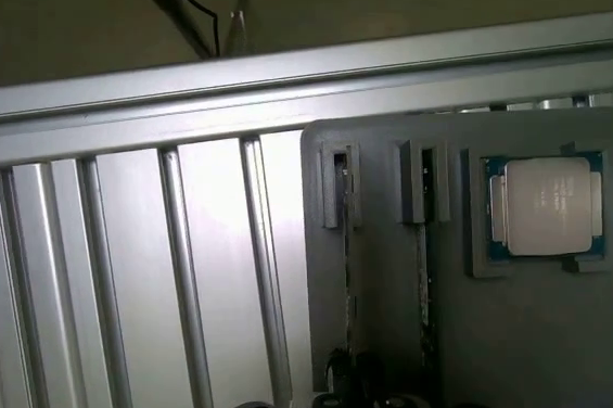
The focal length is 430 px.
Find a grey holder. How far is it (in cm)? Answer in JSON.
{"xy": [512, 334], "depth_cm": 19.5}
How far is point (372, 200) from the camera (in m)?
0.190
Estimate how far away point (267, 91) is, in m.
0.200
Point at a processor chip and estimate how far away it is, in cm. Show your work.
Position in the image: (544, 203)
Endpoints: (487, 209), (602, 203)
Span in the image = √((602 - 487)² + (209 - 203)²) = 115 px
Physical span ≈ 4.9 cm
Depth = focal length × physical span / span in the image = 430 × 4.9 / 115 = 18.3 cm
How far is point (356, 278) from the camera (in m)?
0.189
